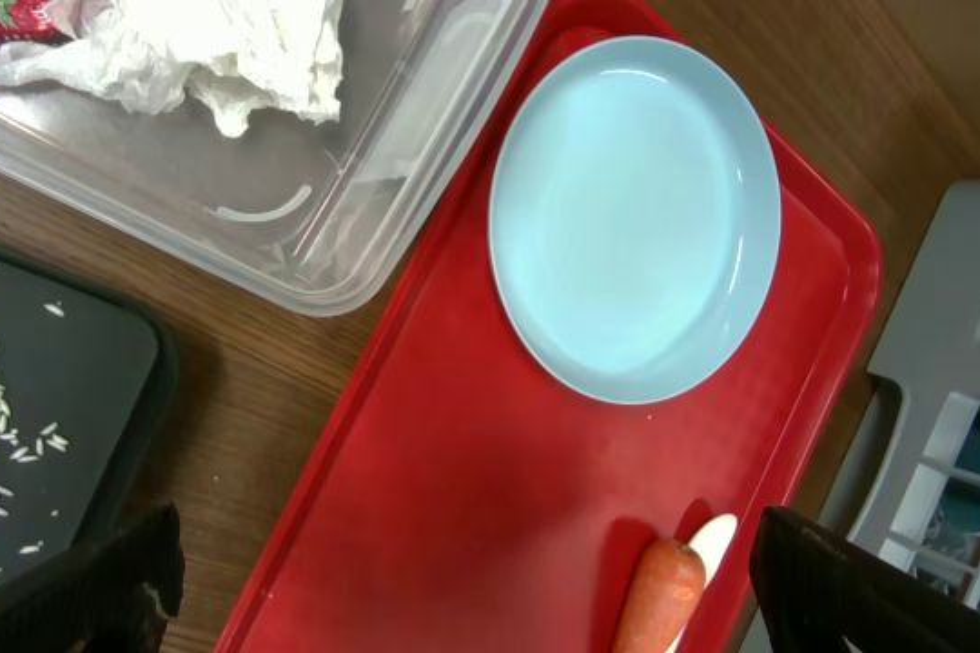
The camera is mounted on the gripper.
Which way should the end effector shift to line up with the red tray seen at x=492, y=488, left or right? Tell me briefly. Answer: I'm going with right.
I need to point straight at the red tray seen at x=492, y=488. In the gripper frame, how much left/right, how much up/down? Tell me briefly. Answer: You'd move 0.012m right and 0.138m down.
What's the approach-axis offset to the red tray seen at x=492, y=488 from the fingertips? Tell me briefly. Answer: Still 0.168m.
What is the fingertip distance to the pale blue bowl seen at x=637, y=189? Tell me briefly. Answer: Estimated at 0.263m.
